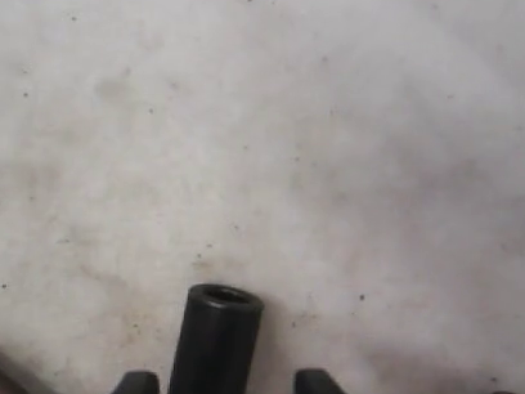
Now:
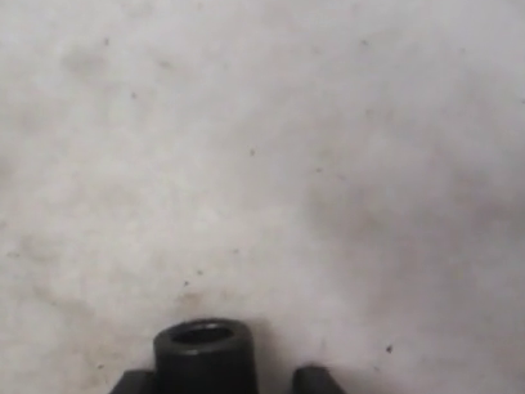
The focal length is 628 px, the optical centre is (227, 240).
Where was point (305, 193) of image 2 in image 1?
[288, 178]
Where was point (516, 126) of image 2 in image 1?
[447, 116]
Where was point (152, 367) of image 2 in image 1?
[177, 323]
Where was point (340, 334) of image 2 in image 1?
[323, 288]
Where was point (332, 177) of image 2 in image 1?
[308, 163]
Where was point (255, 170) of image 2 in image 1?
[248, 162]
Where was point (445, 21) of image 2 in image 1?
[386, 39]
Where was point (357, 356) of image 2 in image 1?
[337, 304]
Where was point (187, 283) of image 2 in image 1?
[199, 255]
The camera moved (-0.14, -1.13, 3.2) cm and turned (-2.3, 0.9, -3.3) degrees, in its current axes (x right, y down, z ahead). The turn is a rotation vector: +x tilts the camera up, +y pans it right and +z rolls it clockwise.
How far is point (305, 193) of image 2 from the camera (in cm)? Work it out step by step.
In image 1: (288, 178)
Lens distortion: small
Corrected for the turn = (288, 178) rotated by (2.3, -0.9, 3.3) degrees = (283, 156)
Parallax in y = 156 - 193 = -37 px
Pixels from centre = 156 - 240 = -84 px
Depth = (focal length * move down - pixels from centre * move ahead) / parallax = (628 * (-1.13) - (-84) * 3.2) / (-37) = (-709.64 - (-268.8)) / (-37) = -440.84 / (-37) = 11.9 cm
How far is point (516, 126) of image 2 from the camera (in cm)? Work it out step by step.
In image 1: (447, 116)
Lens distortion: small
Corrected for the turn = (447, 116) rotated by (2.3, -0.9, 3.3) degrees = (445, 103)
Parallax in x = 445 - 516 = -71 px
Pixels from centre = 445 - 227 = 218 px
Depth = (focal length * move right - pixels from centre * move ahead) / parallax = (628 * (-0.14) - 218 * 3.2) / (-71) = (-87.92 - 697.6) / (-71) = -785.52 / (-71) = 11.1 cm
